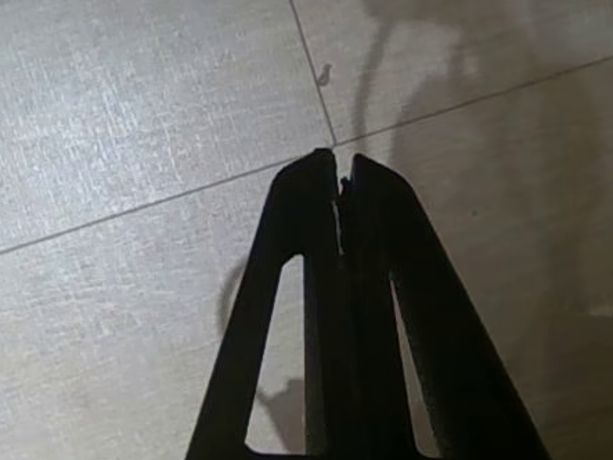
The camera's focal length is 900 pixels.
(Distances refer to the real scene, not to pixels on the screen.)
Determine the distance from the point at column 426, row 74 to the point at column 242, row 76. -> 9.5 centimeters
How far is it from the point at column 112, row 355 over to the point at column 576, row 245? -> 26.3 centimeters
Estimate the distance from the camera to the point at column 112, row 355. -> 50.3 centimeters
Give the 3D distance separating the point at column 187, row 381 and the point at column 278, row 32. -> 20.1 centimeters
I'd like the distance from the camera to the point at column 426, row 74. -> 47.0 centimeters
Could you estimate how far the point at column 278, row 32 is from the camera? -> 46.1 centimeters
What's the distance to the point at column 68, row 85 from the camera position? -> 46.2 centimeters
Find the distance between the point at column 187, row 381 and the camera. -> 51.0 centimeters
